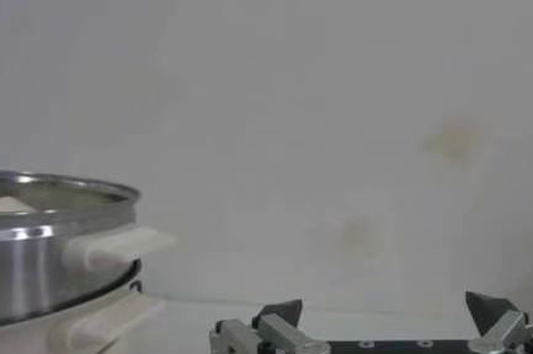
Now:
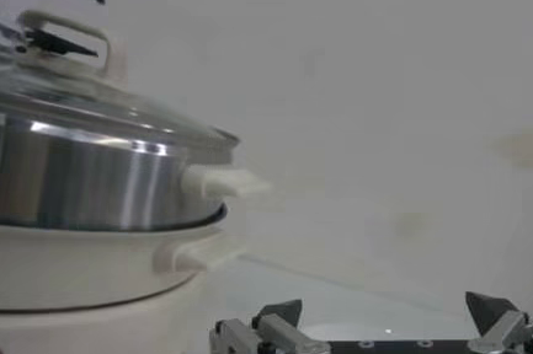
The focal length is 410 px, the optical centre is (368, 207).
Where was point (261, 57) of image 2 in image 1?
[177, 96]
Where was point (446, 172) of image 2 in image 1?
[382, 178]
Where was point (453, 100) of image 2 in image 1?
[376, 106]
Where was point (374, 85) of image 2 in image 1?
[295, 105]
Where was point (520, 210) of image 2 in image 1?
[461, 202]
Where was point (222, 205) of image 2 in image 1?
[134, 262]
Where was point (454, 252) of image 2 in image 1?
[406, 254]
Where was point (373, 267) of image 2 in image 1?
[328, 283]
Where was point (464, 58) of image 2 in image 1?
[379, 64]
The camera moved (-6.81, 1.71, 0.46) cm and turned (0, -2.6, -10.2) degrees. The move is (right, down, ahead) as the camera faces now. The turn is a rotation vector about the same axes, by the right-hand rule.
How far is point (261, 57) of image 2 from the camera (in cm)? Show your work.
In image 1: (177, 96)
Lens distortion: small
With the camera's turn undone = (177, 96) rotated by (0, 2.6, 10.2) degrees = (221, 68)
Parallax in x = 221 - 261 = -40 px
Pixels from centre = 221 - 368 = -147 px
Depth = (focal length × move right - pixels from centre × move ahead) / parallax = (410 × (-6.81) - (-147) × 0.46) / (-40) = (-2792.1 - (-67.62)) / (-40) = -2724.48 / (-40) = 68.1 cm
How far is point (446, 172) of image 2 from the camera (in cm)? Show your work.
In image 1: (382, 178)
Lens distortion: small
With the camera's turn undone = (382, 178) rotated by (0, 2.6, 10.2) degrees = (406, 183)
Parallax in x = 406 - 446 = -40 px
Pixels from centre = 406 - 368 = 38 px
Depth = (focal length × move right - pixels from centre × move ahead) / parallax = (410 × (-6.81) - 38 × 0.46) / (-40) = (-2792.1 - 17.48) / (-40) = -2809.58 / (-40) = 70.2 cm
